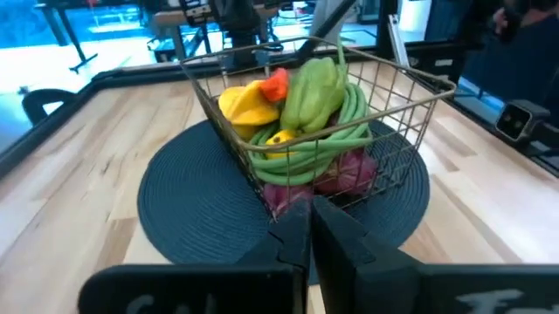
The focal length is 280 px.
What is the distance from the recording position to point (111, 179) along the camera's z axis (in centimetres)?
39.2

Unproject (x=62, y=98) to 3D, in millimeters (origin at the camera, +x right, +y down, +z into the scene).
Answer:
(-467, -129, 595)

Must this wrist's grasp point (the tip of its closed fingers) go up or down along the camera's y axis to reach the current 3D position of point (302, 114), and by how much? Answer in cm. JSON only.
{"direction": "up", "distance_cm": 6.3}

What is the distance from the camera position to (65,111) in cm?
57.3

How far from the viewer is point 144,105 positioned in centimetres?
60.1

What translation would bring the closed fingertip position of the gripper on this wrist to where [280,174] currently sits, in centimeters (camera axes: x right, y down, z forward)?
(-1.1, -0.6, 14.1)

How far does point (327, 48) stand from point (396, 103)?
1.216 feet

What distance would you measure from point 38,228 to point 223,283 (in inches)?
15.78

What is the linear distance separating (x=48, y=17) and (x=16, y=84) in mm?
1186

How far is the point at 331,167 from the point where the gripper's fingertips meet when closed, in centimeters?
15.3

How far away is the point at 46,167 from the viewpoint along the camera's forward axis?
1.392 feet

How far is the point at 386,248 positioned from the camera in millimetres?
66

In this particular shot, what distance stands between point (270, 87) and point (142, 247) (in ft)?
0.737

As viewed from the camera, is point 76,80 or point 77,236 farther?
point 76,80

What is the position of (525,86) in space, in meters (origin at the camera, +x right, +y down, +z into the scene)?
(1.881, -0.565, 2.164)

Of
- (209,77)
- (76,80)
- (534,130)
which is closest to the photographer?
(534,130)

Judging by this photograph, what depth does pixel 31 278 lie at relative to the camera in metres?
0.270

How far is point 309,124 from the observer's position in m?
0.274

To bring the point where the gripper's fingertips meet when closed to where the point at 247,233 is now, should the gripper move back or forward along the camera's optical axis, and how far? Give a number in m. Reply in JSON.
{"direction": "forward", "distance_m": 0.188}

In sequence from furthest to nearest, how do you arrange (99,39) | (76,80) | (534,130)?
(99,39) > (76,80) > (534,130)

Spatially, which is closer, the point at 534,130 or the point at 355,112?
the point at 355,112

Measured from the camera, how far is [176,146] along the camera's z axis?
0.451 metres

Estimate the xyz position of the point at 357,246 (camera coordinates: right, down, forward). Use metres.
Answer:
(0.018, 0.020, 0.066)

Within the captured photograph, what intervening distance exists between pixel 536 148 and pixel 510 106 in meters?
0.065

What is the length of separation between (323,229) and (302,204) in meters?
0.016

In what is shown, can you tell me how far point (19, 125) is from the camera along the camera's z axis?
2.687 m

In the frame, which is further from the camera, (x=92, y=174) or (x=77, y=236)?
(x=92, y=174)
